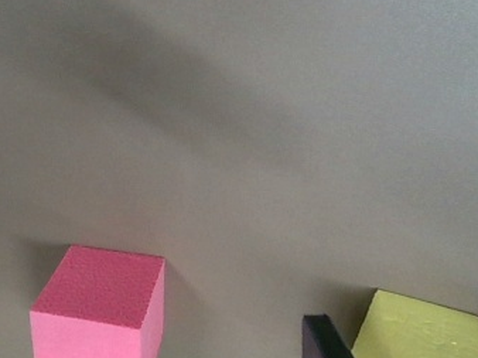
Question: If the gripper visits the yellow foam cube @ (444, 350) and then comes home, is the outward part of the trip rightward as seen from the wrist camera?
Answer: Yes

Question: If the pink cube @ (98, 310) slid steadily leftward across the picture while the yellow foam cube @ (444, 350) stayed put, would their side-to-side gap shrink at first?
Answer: No

